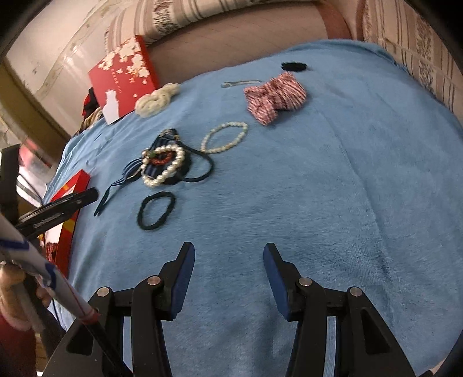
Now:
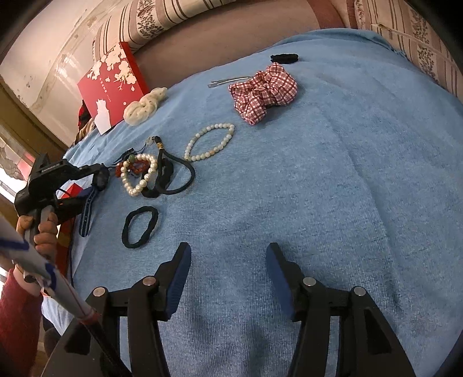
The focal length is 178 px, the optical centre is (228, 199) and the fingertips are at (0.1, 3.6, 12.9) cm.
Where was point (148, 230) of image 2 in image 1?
[165, 213]
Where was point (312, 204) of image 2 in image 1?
[315, 194]
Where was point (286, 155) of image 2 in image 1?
[294, 153]
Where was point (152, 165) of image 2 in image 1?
[178, 156]
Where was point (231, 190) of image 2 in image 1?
[246, 179]
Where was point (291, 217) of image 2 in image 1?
[297, 204]
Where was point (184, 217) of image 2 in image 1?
[202, 201]
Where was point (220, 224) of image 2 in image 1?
[236, 208]
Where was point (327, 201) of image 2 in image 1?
[327, 191]
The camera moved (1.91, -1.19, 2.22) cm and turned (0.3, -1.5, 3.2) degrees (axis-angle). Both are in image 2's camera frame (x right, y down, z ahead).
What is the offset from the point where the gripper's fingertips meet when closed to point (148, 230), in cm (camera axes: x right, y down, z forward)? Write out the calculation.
In image 1: (165, 213)
Lens distortion: too large to triangulate
Depth by eye ≈ 17.0 cm
Right of the camera ≈ -8.4 cm
Down from the camera ≈ 3.2 cm
From the fingertips = (right, down, depth) - fingertips = (-8.4, 3.2, 17.0) - (0.1, 3.6, 12.9) = (-8.5, -0.4, 4.1) cm
Between the fingers? no
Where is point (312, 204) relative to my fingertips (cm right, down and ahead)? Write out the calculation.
In image 1: (315, 194)
Lens distortion: too large to triangulate
Depth by eye ≈ 11.9 cm
Right of the camera ≈ 6.1 cm
Down from the camera ≈ 0.3 cm
From the fingertips = (right, down, depth) - fingertips = (6.1, 0.3, 11.9) - (0.1, 3.6, 12.9) = (6.0, -3.3, -1.0) cm
Between the fingers? no
